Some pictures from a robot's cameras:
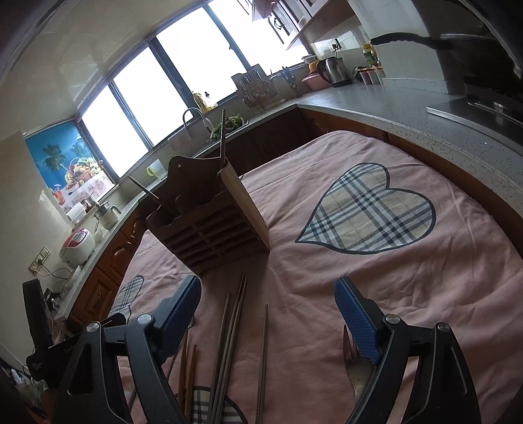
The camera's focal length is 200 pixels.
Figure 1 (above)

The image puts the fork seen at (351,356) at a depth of 134 mm.
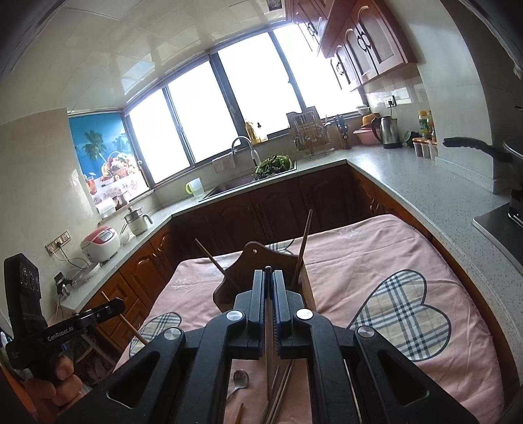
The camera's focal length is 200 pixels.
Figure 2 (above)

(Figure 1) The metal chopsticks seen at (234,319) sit 229 mm from the camera.
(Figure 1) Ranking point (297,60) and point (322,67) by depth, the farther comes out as point (297,60).
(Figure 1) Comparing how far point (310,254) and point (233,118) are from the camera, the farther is point (233,118).
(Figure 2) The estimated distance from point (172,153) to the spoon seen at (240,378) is 2358 mm.
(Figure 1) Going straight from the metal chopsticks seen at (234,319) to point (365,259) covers 172 mm.
